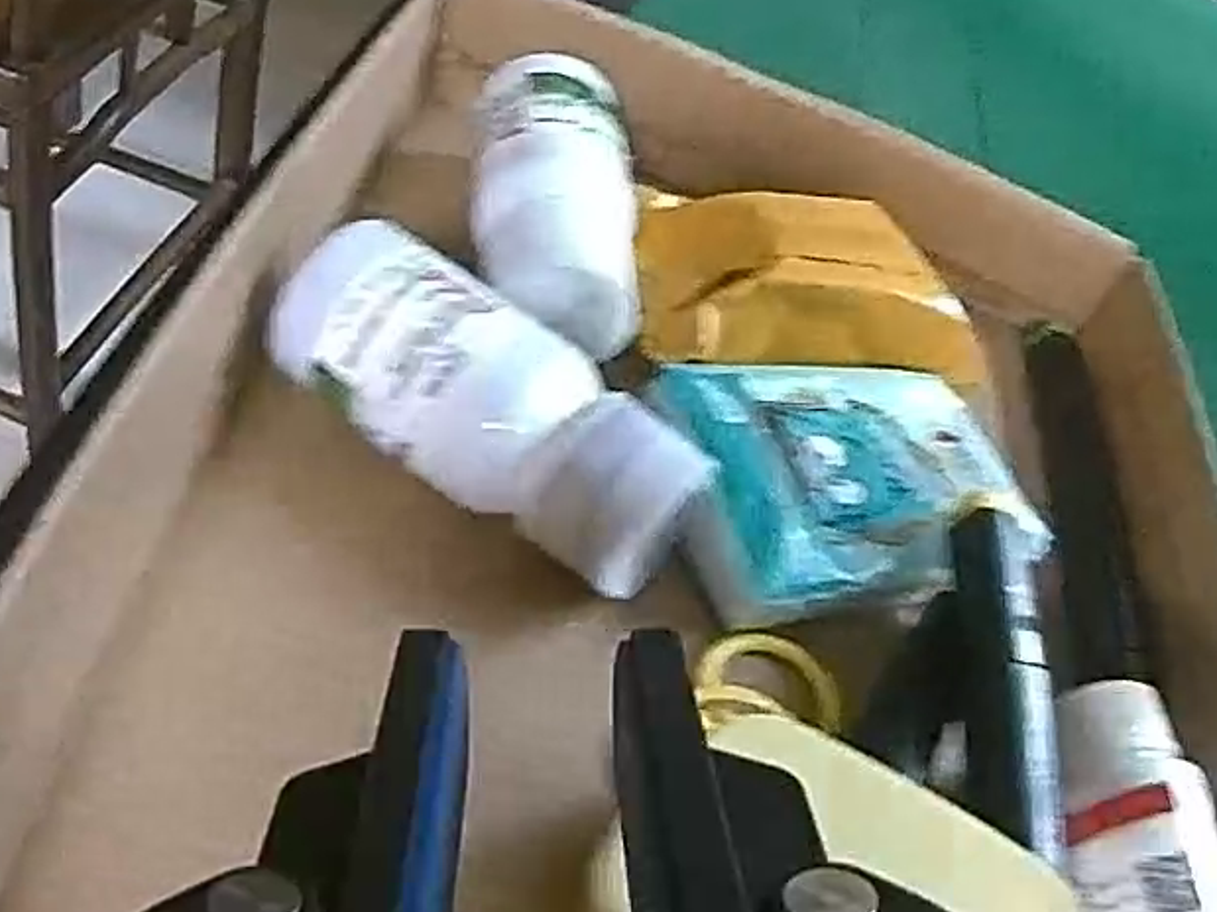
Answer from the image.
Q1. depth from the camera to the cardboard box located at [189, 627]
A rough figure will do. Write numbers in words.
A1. One hundred ninety-four millimetres.

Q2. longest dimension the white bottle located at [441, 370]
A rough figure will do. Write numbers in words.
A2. Eighty-two millimetres.

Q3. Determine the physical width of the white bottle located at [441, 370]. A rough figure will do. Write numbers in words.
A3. Thirty-three millimetres.

